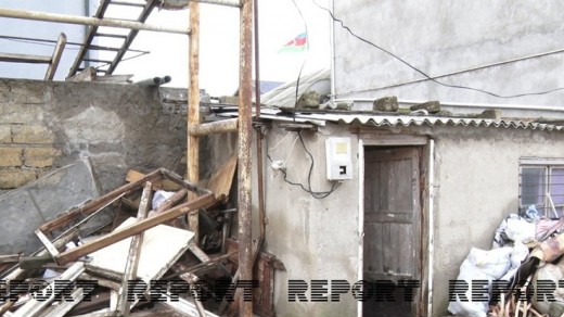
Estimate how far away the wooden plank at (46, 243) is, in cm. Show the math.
Edge pixels: (37, 229), (56, 256)
Real size ≈ 39.0 cm
Size in pixels = √((56 − 37)² + (256 − 229)²) = 33 px
Focal length ≈ 520 px
Distance from the camera = focal length × real size ÷ size in pixels = 520 × 39.0 ÷ 33 = 614.5 cm
